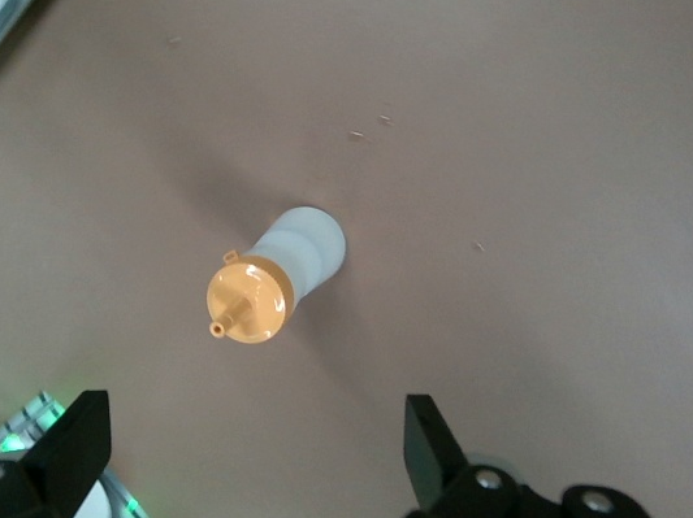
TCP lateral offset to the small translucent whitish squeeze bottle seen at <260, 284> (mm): 8 to the left
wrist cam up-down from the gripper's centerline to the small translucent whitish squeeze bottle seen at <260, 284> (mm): 7 up
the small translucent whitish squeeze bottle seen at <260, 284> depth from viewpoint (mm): 295
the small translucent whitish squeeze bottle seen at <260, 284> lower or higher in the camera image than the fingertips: higher
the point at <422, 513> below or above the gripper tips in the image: below
